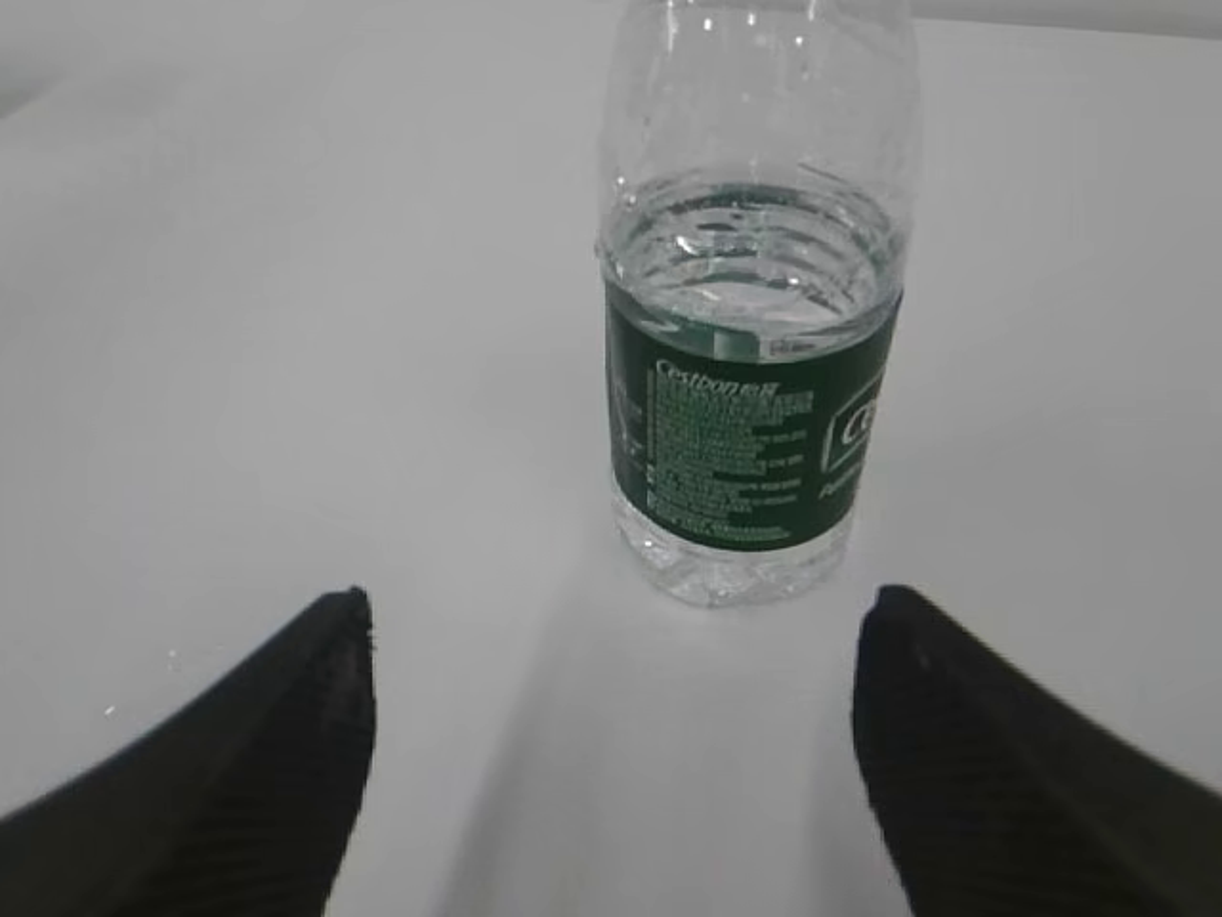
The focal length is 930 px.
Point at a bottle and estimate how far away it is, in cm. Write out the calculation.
Location: (707, 405)
Edge pixels: (608, 303), (898, 303)
Size in pixels = 898 - 608 = 290 px
Real size ~ 5.5 cm
Depth = focal length * real size / size in pixels = 930 * 5.5 / 290 = 17.6 cm
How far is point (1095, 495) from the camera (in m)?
0.248
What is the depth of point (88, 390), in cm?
29.1
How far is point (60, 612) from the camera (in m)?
0.233
